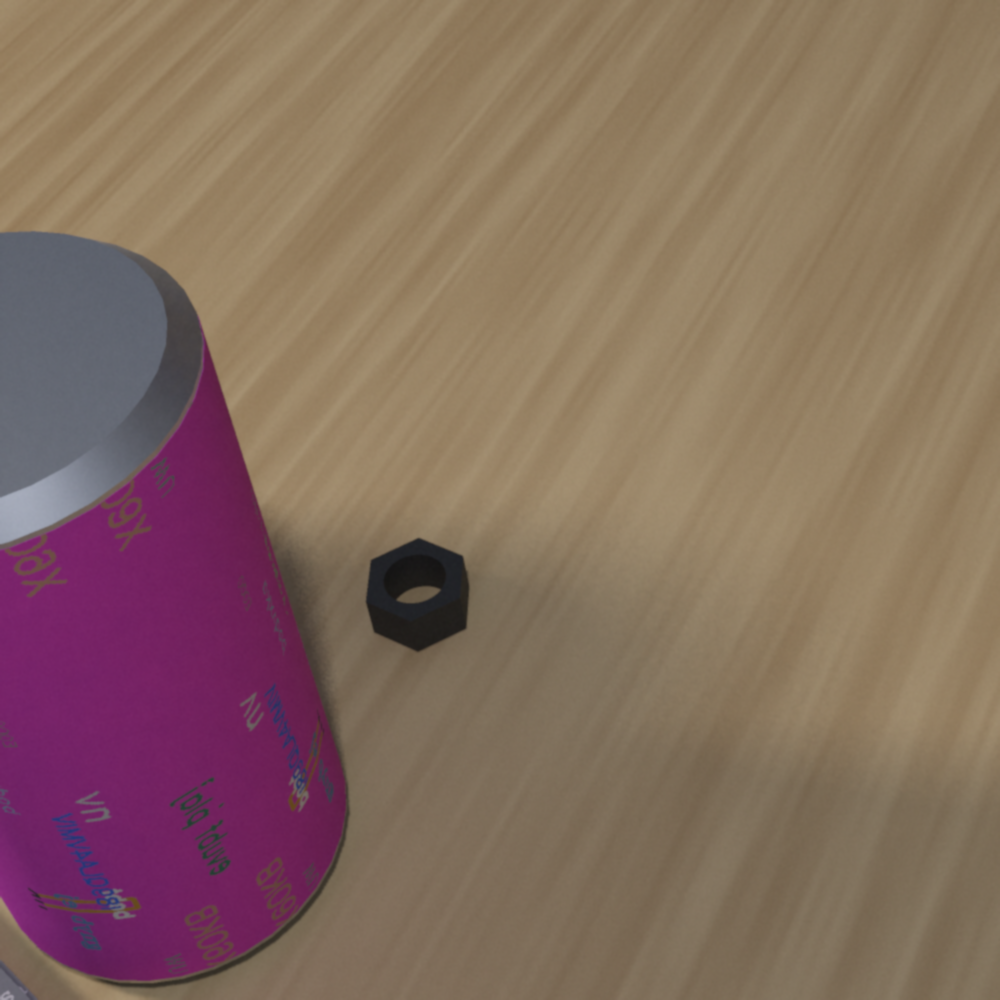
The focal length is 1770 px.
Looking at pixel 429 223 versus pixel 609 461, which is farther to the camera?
pixel 429 223

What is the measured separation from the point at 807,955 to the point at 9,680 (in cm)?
14.4

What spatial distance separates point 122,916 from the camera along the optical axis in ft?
0.967

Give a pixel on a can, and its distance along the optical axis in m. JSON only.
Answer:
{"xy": [142, 637], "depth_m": 0.252}

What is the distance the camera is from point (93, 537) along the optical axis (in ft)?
0.773

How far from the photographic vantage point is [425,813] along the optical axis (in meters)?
0.334

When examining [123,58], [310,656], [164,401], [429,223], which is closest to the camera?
[164,401]

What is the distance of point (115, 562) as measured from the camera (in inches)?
9.47

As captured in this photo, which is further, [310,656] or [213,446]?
[310,656]

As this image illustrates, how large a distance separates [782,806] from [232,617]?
4.55 inches

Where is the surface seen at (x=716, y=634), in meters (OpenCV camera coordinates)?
(0.043, 0.027, 0.354)

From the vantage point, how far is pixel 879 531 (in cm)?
36.7

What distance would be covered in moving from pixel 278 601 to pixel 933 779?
12.7 cm

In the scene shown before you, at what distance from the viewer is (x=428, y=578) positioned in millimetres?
369

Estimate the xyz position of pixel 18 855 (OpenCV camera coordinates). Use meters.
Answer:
(-0.077, 0.057, 0.284)

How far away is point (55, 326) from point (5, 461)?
26 millimetres

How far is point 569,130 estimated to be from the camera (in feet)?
1.558

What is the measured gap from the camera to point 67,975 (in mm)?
319
